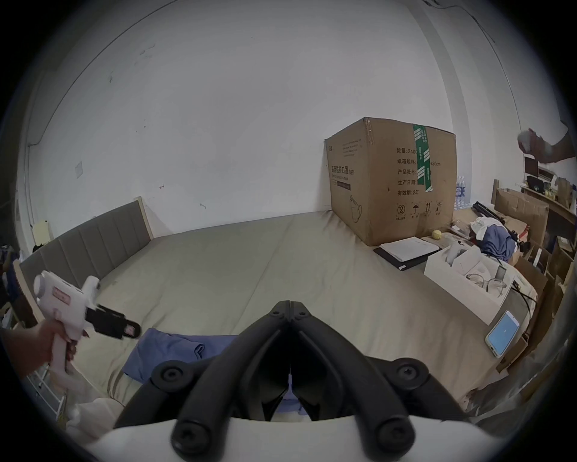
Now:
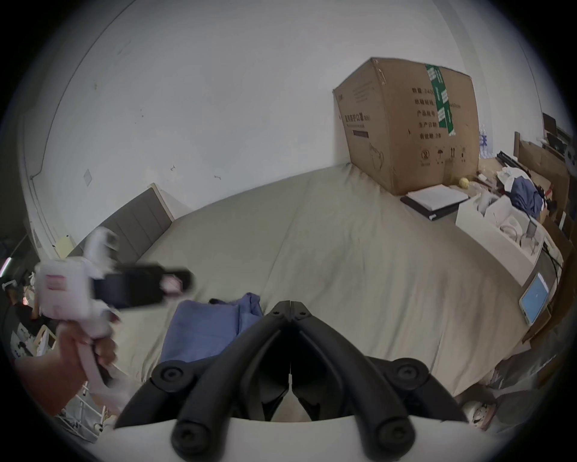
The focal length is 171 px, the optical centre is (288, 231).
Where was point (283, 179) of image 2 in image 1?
[265, 219]
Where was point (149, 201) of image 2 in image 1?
[132, 214]
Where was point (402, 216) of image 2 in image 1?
[373, 265]
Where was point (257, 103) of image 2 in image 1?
[253, 141]
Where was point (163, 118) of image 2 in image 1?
[163, 134]
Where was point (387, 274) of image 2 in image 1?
[355, 318]
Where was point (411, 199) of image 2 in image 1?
[384, 250]
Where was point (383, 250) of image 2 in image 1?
[353, 296]
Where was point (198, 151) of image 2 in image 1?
[189, 176]
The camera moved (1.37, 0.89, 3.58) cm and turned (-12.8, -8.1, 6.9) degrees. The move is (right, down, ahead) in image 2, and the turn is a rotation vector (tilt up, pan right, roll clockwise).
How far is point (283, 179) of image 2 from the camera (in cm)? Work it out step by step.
In image 1: (265, 219)
Lens distortion: small
With the camera's turn undone = (265, 219) rotated by (12.8, 8.1, -6.9) degrees = (285, 181)
Parallax in x = 285 − 283 = 2 px, too small to triangulate
Depth by eye ≈ 111.0 cm
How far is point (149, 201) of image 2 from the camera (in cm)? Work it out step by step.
In image 1: (132, 214)
Lens distortion: too large to triangulate
Depth by eye ≈ 104.6 cm
